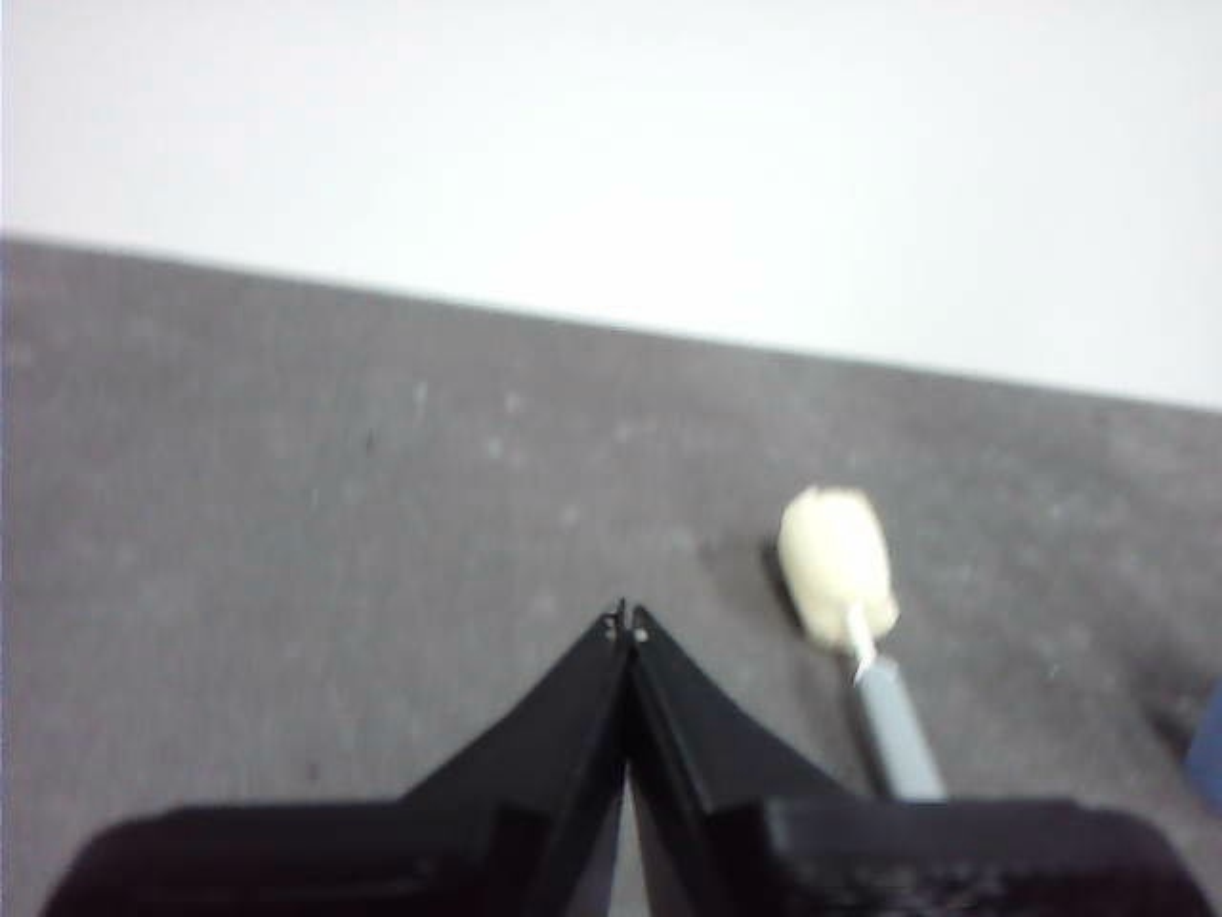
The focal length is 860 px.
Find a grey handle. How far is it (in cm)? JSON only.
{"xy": [902, 746], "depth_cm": 36.5}
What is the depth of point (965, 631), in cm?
48.3
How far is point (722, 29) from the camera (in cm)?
68.3
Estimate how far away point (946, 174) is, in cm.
77.5
